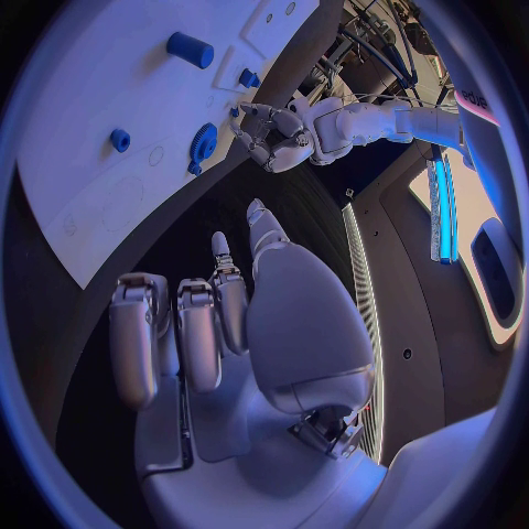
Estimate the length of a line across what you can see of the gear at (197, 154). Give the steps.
Actual size ≈ 8.0 cm
Edge pixels: (189, 172), (213, 125)
Size in pixels = √((213 − 189)² + (172 − 125)²) = 53 px
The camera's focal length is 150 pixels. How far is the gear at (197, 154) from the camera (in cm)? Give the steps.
Distance = focal length × actual size ÷ size in pixels = 150 × 8.0 ÷ 53 = 22.6 cm
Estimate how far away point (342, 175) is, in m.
2.33
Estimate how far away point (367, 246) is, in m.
2.07
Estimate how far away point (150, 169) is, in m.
0.15
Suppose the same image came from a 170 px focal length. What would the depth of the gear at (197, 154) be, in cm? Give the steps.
Distance = focal length × actual size ÷ size in pixels = 170 × 8.0 ÷ 53 = 25.7 cm
